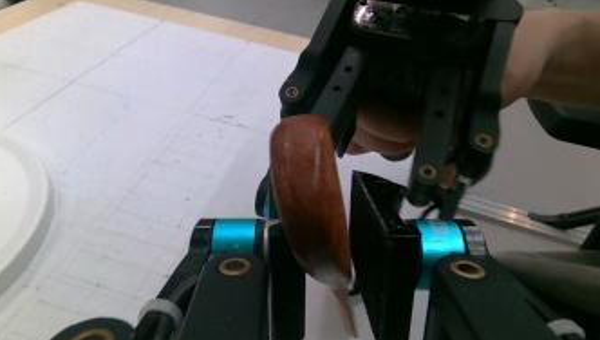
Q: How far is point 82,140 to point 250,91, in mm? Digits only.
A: 181
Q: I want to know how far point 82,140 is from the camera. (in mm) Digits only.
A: 329
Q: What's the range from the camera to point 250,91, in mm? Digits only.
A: 439
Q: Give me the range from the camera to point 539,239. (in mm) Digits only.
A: 1344
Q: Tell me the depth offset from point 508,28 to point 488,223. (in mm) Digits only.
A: 1211
